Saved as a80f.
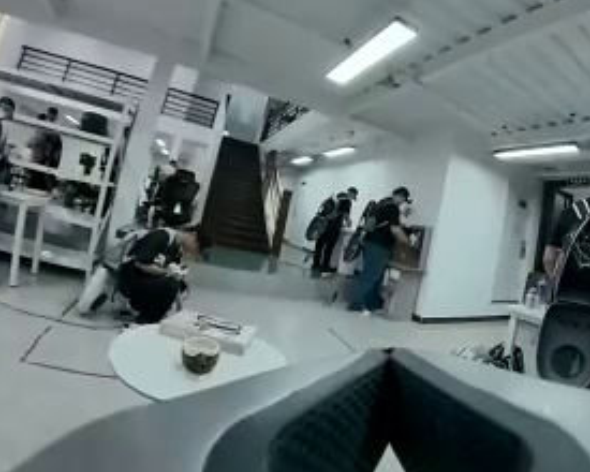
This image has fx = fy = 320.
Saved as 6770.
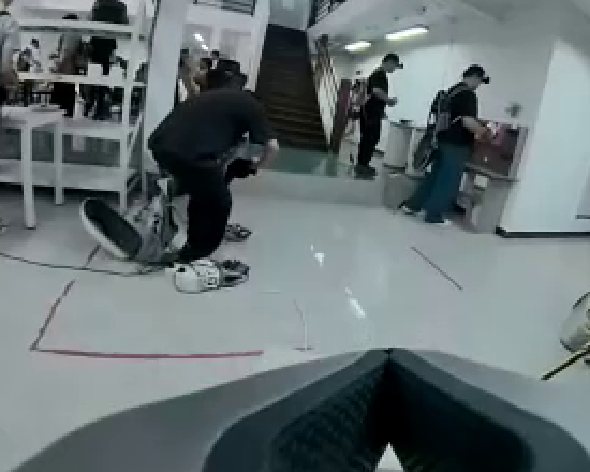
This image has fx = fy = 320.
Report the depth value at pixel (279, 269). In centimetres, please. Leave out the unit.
217
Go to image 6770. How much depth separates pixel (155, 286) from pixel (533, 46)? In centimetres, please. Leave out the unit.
73
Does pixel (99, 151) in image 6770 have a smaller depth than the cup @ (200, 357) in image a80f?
no
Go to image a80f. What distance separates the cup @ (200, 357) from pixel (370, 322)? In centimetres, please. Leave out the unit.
334
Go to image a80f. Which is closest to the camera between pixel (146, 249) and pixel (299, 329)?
pixel (146, 249)
